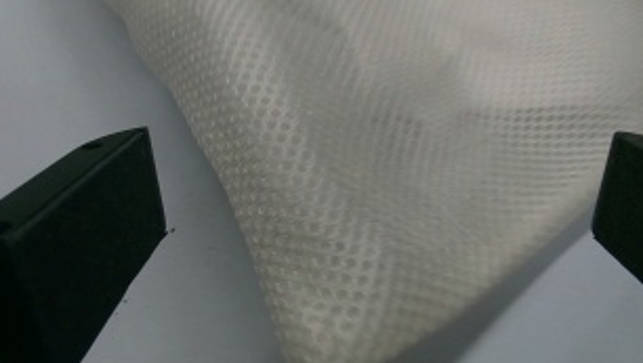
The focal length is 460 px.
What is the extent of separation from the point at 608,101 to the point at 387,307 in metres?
0.13

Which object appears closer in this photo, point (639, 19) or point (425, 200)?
point (425, 200)

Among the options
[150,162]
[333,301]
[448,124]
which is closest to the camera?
[150,162]

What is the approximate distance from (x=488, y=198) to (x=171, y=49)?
0.12 metres

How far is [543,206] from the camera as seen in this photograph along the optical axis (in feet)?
0.51

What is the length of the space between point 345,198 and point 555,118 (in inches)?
3.85

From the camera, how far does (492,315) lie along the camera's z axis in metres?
0.16

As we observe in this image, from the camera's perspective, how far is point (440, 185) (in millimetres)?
155

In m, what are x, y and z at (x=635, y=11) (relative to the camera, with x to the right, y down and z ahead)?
(0.140, -0.075, 0.190)

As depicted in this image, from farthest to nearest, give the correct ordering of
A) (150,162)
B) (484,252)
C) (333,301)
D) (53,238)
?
1. (484,252)
2. (333,301)
3. (150,162)
4. (53,238)

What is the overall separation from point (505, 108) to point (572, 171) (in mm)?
34

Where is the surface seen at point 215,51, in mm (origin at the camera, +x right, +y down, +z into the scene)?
(-34, -42, 147)

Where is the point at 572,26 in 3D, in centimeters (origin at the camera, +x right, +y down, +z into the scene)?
(11.0, -6.8, 19.0)

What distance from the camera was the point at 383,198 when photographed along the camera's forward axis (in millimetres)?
146

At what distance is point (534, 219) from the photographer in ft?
0.50

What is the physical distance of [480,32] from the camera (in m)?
0.19

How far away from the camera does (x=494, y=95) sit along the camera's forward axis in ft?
0.58

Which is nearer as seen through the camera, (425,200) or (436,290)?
(436,290)

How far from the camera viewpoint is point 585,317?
0.512ft

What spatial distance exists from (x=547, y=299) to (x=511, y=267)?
2.8 cm

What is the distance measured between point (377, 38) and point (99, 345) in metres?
0.15

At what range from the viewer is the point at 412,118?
168 mm

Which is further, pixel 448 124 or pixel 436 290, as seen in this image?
pixel 448 124
